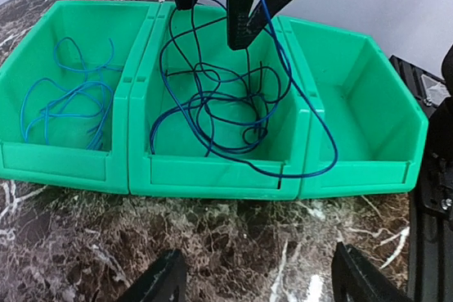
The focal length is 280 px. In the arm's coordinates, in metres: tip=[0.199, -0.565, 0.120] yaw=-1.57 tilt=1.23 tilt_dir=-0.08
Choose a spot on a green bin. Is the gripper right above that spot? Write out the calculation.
Green bin: at (60, 163)
Going straight down, the gripper lands at: (226, 299)
Error right in the picture ≈ -0.126 m
Error up in the picture ≈ 0.063 m
Picture right, in the arm's axes = (cos(yaw), sin(yaw)) = (cos(-1.57), sin(-1.57)) = (0.001, -1.000)
Picture up, in the arm's axes = (-sin(yaw), cos(yaw)) = (1.000, 0.001)
Move = error right × picture right + error up × picture up = -0.126 × (0.001, -1.000) + 0.063 × (1.000, 0.001) = (0.063, 0.126) m
Target = tip + move = (0.199, -0.565) + (0.063, 0.126) = (0.262, -0.439) m
Distance to move = √(0.063² + 0.126²) = 0.141 m
Lined up (within 0.02 m)? 0.141 ≥ 0.02, so no
